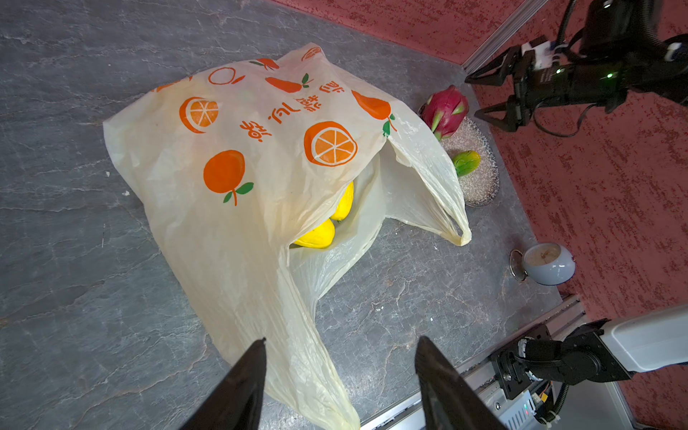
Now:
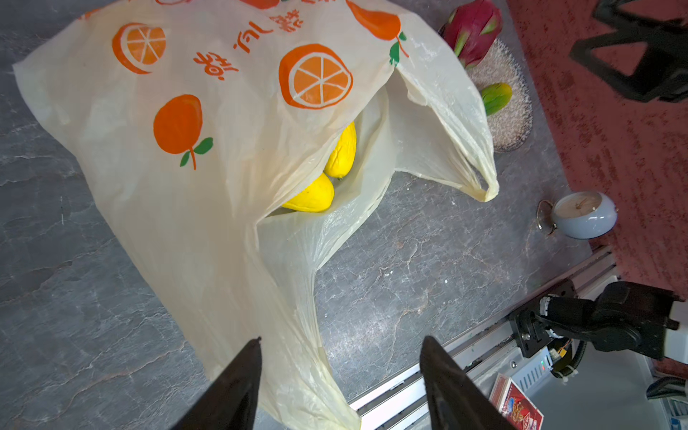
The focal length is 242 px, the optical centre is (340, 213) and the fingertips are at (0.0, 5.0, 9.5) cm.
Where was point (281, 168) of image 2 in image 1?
[306, 206]
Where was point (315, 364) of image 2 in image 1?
[326, 362]
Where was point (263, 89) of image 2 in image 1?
[291, 150]
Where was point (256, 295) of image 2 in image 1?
[283, 302]
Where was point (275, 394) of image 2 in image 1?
[295, 382]
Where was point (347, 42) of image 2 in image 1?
[353, 120]
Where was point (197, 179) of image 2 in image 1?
[237, 213]
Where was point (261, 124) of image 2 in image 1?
[289, 174]
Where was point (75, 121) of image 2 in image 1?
[143, 164]
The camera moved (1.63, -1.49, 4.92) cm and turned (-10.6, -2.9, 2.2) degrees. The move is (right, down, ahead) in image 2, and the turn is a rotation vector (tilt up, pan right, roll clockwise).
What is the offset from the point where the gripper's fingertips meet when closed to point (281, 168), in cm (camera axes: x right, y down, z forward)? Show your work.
Same point in image 1: (306, 206)
Lens distortion: small
Without the rotation = (306, 206) rotated by (10.6, 2.9, -2.2) degrees = (317, 162)
Parallax in x = 317 − 281 = 36 px
Pixels from centre = 317 − 340 = -23 px
Depth = (focal length × move right − pixels from centre × move ahead) ÷ parallax = (242 × 1.63 − (-23) × 4.92) ÷ 36 = (394.46 − (-113.16)) ÷ 36 = 507.62 ÷ 36 = 14.1 cm
Right of the camera = (x − centre x) × depth ÷ focal length = (281 − 340) × 14.1 ÷ 242 = -3.4 cm
Down from the camera = (y − centre y) × depth ÷ focal length = (168 − 213) × 14.1 ÷ 242 = -2.6 cm
From the fingertips = (right, down, depth) − fingertips = (-3.4, -2.6, 14.1) − (0.0, 5.0, 9.5) = (-3.4, -7.6, 4.6) cm
Between the fingers? no
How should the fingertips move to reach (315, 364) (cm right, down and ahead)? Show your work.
Same point in image 1: (326, 362)
Lens distortion: small
Without the rotation = (326, 362) rotated by (10.6, 2.9, -2.2) degrees = (343, 306)
Parallax in y = 306 − 364 = -58 px
Pixels from centre = 306 − 213 = 93 px
Depth = (focal length × move down − pixels from centre × move ahead) ÷ parallax = (242 × (-1.49) − 93 × 4.92) ÷ (-58) = (-360.58 − 457.56) ÷ (-58) = -818.14 ÷ (-58) = 14.1 cm
Right of the camera ≈ -1.5 cm
Down from the camera ≈ 8.3 cm
From the fingertips = (right, down, depth) − fingertips = (-1.5, 8.3, 14.1) − (0.0, 5.0, 9.5) = (-1.5, 3.3, 4.6) cm
Between the fingers? no
